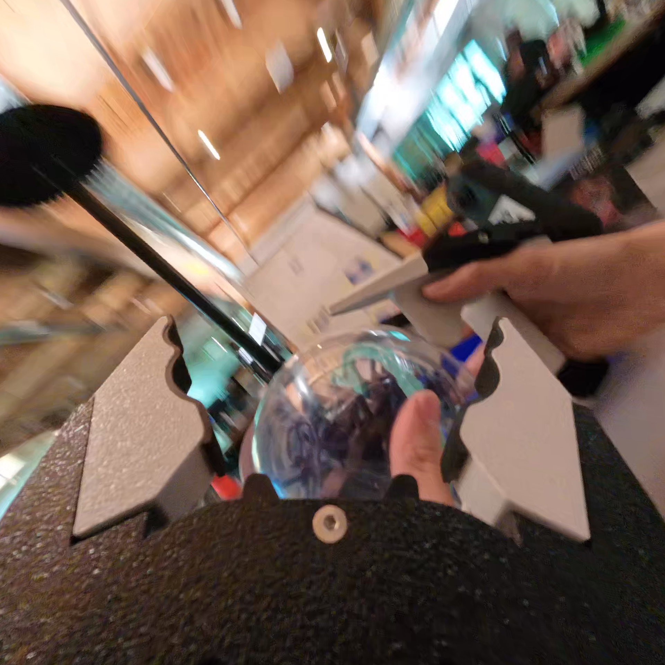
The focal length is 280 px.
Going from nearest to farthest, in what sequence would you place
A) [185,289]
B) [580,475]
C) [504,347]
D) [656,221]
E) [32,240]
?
[580,475] → [504,347] → [656,221] → [185,289] → [32,240]

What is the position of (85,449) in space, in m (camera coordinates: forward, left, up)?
(0.066, 0.059, -0.028)

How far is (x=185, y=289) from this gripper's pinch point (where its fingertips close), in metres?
0.878

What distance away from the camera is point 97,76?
2196mm

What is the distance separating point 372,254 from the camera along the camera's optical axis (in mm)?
608

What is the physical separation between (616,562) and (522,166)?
440.1 centimetres

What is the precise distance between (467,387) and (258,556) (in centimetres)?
13.9

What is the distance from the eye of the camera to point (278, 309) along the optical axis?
63.2 cm

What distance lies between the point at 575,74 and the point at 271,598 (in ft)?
13.116

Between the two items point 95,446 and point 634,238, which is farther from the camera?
point 634,238

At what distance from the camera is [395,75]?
15.545ft

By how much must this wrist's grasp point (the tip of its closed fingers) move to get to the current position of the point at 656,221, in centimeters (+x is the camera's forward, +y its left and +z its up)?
(28.6, -51.0, 16.1)

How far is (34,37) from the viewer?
1661 millimetres

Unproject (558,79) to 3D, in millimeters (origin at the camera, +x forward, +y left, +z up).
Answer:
(2738, -2218, 2483)

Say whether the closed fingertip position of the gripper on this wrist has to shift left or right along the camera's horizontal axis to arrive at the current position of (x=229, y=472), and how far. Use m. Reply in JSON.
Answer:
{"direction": "left", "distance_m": 0.809}

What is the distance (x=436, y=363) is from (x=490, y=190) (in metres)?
0.145

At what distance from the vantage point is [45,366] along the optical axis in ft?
15.449

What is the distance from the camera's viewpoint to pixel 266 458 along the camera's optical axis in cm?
16.0

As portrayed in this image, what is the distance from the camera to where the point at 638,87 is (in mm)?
2370

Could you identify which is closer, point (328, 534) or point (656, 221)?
point (328, 534)

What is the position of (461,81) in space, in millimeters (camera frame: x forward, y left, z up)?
(4454, -2054, 4006)

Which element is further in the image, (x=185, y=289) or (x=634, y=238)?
(x=185, y=289)

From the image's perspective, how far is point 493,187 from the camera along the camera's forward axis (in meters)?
0.209

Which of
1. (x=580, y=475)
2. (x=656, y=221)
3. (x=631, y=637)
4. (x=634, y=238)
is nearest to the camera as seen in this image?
(x=631, y=637)

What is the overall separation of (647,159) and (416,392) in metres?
0.871

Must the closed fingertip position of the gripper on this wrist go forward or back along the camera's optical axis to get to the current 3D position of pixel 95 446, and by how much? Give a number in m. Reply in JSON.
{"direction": "back", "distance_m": 0.086}

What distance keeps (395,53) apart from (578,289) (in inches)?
219.19
